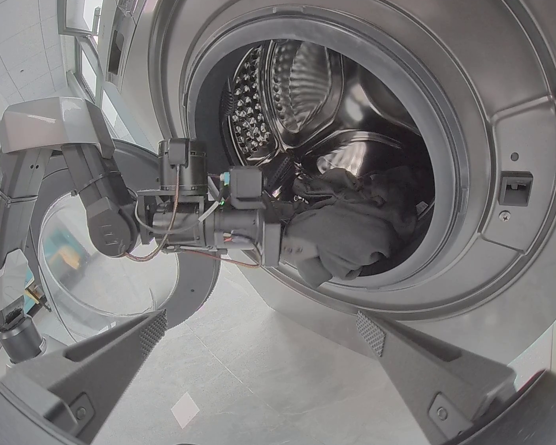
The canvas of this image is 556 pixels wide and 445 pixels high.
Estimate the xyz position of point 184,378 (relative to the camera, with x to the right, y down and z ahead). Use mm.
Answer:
(-292, 520, 538)

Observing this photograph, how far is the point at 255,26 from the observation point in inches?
4.10

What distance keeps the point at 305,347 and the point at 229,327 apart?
0.933 feet

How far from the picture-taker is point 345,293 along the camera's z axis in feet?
1.005

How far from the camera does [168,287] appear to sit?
1.207ft

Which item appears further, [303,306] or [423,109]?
[303,306]

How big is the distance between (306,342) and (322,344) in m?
0.046

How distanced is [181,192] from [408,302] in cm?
28.1

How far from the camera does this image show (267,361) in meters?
0.518

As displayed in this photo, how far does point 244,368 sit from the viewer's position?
20.39 inches

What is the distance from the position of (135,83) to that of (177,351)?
0.827 meters

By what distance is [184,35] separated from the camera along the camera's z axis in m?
0.139

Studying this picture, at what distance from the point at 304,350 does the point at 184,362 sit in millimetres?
427

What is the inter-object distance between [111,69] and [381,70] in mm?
409

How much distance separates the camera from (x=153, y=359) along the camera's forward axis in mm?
633

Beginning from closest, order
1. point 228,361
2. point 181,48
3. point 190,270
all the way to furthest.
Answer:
point 181,48 → point 190,270 → point 228,361

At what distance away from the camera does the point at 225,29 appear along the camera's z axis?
0.116 metres

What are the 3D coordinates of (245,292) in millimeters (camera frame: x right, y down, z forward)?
(-124, 273, 773)

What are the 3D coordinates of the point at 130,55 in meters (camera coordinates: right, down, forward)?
(-0.199, -0.231, 0.185)

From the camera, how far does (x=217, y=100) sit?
22.5cm

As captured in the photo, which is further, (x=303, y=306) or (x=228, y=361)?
(x=228, y=361)

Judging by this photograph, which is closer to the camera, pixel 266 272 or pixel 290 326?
pixel 266 272

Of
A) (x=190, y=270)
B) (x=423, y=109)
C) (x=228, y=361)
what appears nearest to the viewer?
(x=423, y=109)
